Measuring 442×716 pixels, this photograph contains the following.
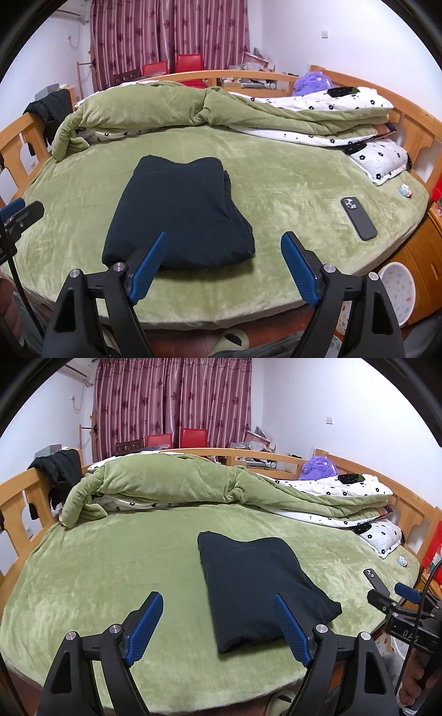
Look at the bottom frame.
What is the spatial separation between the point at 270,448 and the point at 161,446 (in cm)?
144.7

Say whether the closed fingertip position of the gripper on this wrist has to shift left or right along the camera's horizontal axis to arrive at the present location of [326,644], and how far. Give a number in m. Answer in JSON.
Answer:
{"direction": "right", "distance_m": 0.053}

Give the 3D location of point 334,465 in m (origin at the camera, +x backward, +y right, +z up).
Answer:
(-1.054, 0.971, 0.713)

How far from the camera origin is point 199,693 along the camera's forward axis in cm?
20.8

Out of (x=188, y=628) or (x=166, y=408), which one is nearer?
(x=188, y=628)

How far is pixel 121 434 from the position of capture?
5.481 feet

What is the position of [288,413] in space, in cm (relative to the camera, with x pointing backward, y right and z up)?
(-147.3, 87.2, 171.9)

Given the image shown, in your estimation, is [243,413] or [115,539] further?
[243,413]

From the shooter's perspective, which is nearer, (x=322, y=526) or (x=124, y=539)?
(x=124, y=539)

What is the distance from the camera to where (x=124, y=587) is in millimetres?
380

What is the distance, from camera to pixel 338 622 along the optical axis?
31.3cm

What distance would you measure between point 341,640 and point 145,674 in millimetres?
307

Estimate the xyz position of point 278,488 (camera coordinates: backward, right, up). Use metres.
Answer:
(-0.823, 0.319, 0.330)

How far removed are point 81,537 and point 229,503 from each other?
28.96 inches

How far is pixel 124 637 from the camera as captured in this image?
6.8 cm

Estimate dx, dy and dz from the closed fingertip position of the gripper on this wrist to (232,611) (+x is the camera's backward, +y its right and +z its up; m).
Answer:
(-0.149, 0.024, -0.071)

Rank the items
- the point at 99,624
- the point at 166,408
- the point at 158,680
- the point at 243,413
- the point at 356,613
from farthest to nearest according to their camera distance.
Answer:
the point at 243,413 → the point at 166,408 → the point at 356,613 → the point at 99,624 → the point at 158,680

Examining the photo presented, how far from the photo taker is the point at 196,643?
0.941 ft

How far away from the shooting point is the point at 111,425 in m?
1.538

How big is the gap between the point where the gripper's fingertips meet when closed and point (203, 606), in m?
0.247

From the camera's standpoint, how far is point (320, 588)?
367mm

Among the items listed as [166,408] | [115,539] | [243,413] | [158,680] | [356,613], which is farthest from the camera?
[243,413]

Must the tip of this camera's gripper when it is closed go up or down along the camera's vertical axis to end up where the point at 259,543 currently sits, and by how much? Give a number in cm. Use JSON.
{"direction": "up", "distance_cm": 5.4}

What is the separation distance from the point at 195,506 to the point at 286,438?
175.8cm

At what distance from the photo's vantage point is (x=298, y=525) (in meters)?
0.703

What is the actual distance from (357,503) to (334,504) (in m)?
0.148
